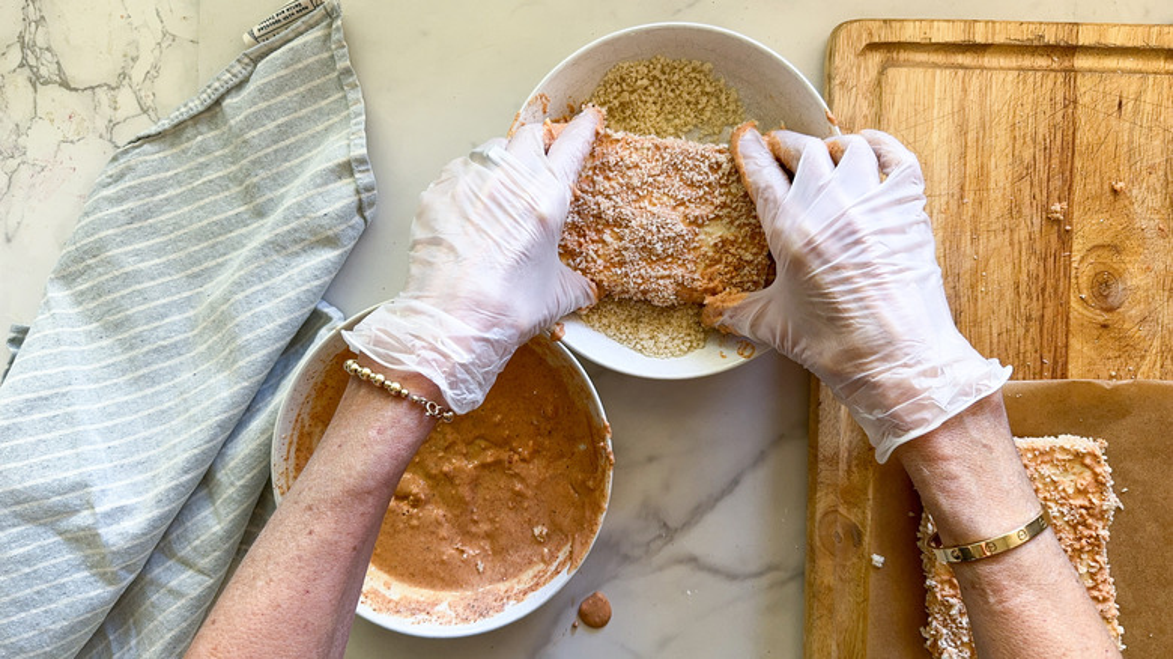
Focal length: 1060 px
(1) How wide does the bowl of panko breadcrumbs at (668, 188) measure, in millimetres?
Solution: 197 millimetres
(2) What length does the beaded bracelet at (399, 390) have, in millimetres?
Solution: 60 millimetres
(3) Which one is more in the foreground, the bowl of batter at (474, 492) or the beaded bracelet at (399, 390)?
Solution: The beaded bracelet
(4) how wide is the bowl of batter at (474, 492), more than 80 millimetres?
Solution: Yes
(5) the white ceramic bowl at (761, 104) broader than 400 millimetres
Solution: No
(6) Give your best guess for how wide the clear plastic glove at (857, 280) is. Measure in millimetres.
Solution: 112 millimetres
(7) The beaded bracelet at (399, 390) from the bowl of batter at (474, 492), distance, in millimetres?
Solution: 130 millimetres
